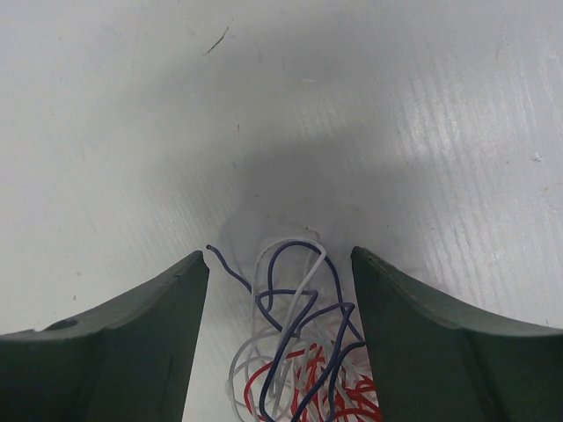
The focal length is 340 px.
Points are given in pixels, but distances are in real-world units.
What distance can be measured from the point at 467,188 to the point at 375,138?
0.041 m

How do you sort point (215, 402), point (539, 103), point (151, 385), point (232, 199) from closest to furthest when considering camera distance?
point (151, 385) → point (539, 103) → point (232, 199) → point (215, 402)

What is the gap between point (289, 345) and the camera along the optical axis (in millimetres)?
169

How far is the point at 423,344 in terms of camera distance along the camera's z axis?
7.7 cm

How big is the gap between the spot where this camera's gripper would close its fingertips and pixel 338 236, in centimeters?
2.7

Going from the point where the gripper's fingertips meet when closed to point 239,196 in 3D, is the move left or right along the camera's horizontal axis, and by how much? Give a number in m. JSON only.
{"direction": "left", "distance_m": 0.018}

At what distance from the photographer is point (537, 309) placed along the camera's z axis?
0.140 meters

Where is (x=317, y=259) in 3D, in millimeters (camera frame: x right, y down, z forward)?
(16, 20, 157)

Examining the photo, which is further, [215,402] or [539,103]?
[215,402]

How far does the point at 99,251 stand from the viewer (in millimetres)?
184

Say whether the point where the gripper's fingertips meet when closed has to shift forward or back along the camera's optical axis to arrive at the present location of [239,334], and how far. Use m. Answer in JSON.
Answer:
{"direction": "forward", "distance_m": 0.028}

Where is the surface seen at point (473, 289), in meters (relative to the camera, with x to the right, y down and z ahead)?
(0.081, 0.031, 0.144)

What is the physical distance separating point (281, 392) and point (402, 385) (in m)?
0.101

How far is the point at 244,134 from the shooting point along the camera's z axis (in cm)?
15.0

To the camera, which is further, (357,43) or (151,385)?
(357,43)

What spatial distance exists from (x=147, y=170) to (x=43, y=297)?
11.1 centimetres

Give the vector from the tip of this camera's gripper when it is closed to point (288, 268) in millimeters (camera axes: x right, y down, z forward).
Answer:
(4, 7, 12)

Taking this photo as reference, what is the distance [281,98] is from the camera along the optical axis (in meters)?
0.143

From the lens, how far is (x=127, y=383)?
0.073 metres

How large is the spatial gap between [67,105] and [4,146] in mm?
48

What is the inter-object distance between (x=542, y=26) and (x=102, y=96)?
180 mm

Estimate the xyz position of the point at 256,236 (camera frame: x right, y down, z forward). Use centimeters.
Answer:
(-1.2, 1.0, 16.1)

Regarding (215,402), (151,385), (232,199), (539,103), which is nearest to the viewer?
(151,385)

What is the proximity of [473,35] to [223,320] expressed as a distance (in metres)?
0.164

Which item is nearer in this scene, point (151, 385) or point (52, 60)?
point (151, 385)

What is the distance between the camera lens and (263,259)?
0.534 feet

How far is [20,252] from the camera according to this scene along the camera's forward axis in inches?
7.77
